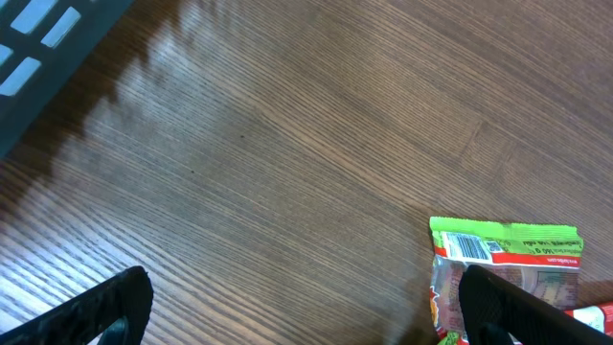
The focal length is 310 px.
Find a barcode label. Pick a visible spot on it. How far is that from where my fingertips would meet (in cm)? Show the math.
Where the fingertips would meet: at (304, 283), depth ≈ 9.5 cm
Barcode label: at (465, 245), depth ≈ 25.4 cm
Forward = object depth − fingertip depth = 25.4 − 9.5 = 15.9 cm
Right of the fingertips ≈ 13.1 cm
Down from the fingertips ≈ 2.6 cm
Total distance = √(forward² + right² + down²) = √(15.9² + 13.1² + 2.6²) = 20.8 cm
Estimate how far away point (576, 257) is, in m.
0.265
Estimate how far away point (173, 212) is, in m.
0.235
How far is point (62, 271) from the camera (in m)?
0.227
